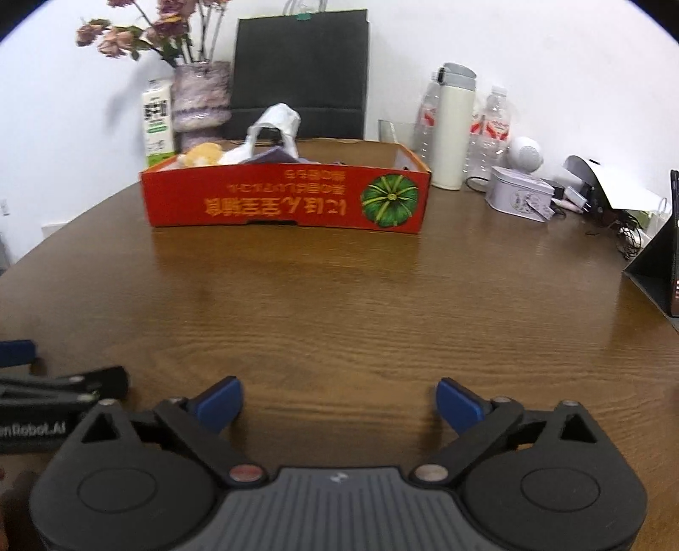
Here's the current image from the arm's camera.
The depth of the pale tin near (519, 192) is 41.0cm.
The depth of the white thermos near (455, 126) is 43.5cm.
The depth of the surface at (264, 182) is 29.2cm.
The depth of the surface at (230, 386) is 12.0cm.
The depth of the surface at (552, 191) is 39.6cm.
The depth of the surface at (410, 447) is 13.5cm.
